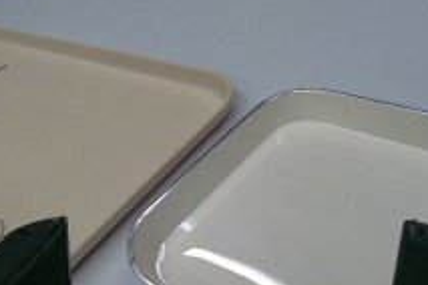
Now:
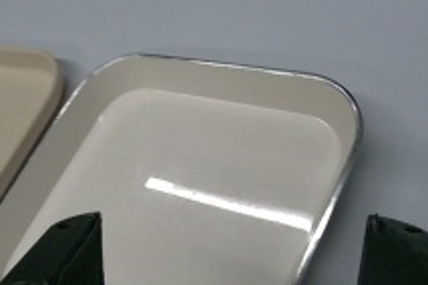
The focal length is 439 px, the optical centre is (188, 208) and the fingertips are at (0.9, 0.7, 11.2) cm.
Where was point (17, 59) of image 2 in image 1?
[182, 75]
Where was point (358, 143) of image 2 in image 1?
out of view
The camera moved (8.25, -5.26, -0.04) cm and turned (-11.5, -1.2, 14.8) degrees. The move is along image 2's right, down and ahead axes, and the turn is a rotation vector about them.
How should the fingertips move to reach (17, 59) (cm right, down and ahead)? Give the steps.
Match in image 1: (182, 75)
Lens distortion: small
Corrected for the turn = (182, 75) rotated by (11.5, 1.2, -14.8) degrees = (142, -22)
Disparity in x = 142 - 17 = 125 px
Pixels from centre = 142 - 188 = -46 px
Depth = (focal length * move right - pixels from centre * move ahead) / disparity = (439 * 8.25 - (-46) * (-0.04)) / 125 = (3621.75 - 1.84) / 125 = 3619.91 / 125 = 29.0 cm
Right of the camera: about -11.4 cm
Down from the camera: about -10.0 cm
Offset = (right, down, depth) - fingertips = (-11.4, -10.0, 29.0) - (0.9, 0.7, 11.2) = (-12.3, -10.7, 17.8) cm
Is that point where the fingertips would close? no
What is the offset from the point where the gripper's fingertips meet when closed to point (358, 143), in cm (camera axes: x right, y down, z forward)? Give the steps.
Match in image 1: out of view, so can't triangulate
Depth by eye: about 16.0 cm
Right of the camera = (x - centre x) * depth / focal length = (358 - 188) * 16.0 / 439 = 6.2 cm
Down from the camera = (y - centre y) * depth / focal length = (143 - 208) * 16.0 / 439 = -2.4 cm
Offset = (right, down, depth) - fingertips = (6.2, -2.4, 16.0) - (0.9, 0.7, 11.2) = (5.3, -3.1, 4.8) cm
Is that point where the fingertips would close? no
